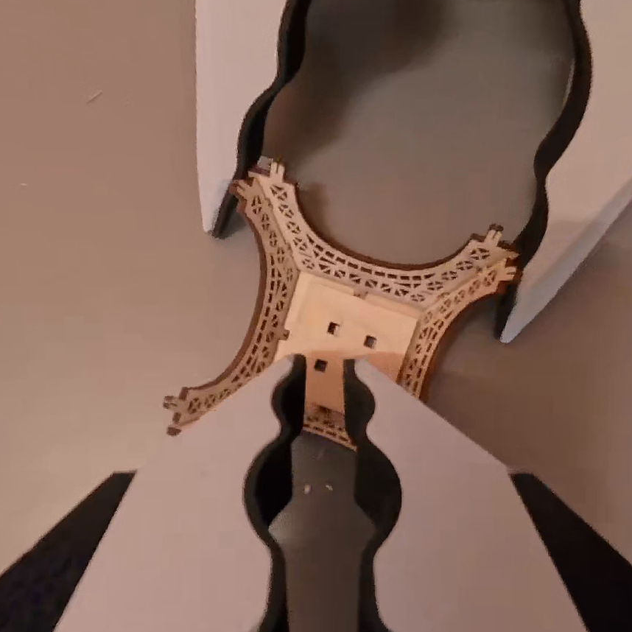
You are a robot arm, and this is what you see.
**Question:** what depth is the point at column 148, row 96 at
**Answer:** 186 millimetres

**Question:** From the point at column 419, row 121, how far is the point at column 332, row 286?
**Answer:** 56 millimetres

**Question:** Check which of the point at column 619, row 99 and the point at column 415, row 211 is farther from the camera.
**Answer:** the point at column 415, row 211

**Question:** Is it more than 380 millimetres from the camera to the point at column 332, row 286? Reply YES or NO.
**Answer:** NO

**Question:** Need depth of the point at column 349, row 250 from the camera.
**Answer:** 168 millimetres

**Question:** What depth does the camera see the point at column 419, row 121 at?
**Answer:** 184 millimetres

